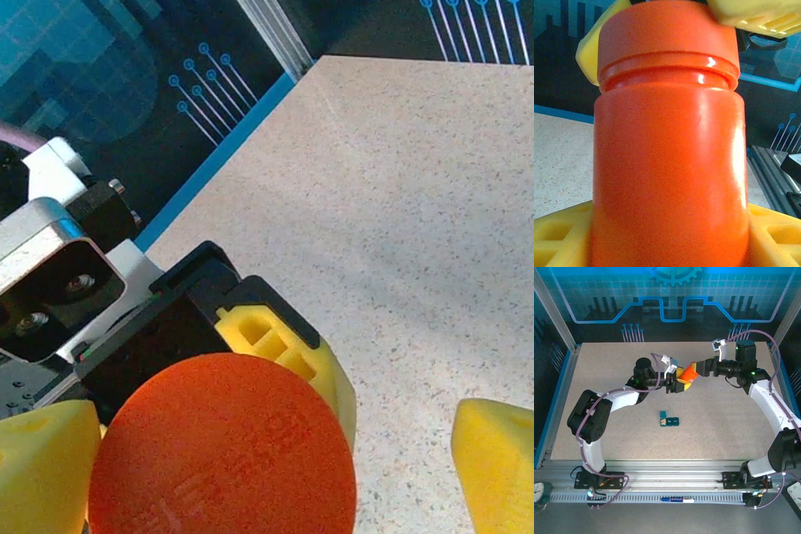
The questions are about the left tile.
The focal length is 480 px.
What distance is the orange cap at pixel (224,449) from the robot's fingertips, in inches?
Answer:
0.5
